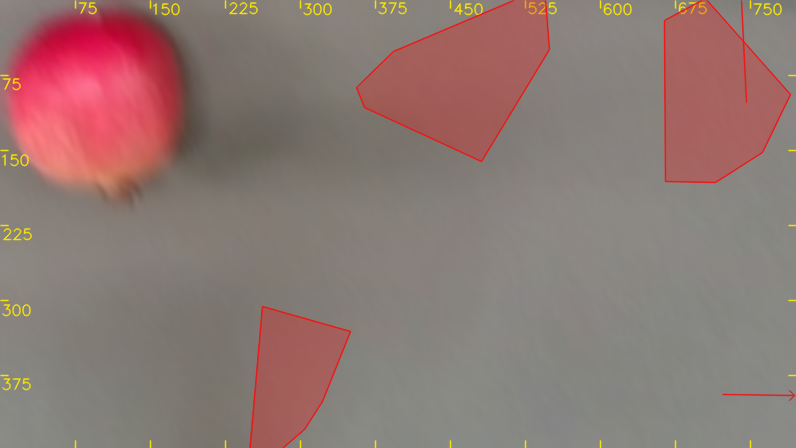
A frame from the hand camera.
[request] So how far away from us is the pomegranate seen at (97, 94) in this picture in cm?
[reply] 50.2 cm
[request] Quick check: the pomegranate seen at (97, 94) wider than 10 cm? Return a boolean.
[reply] false
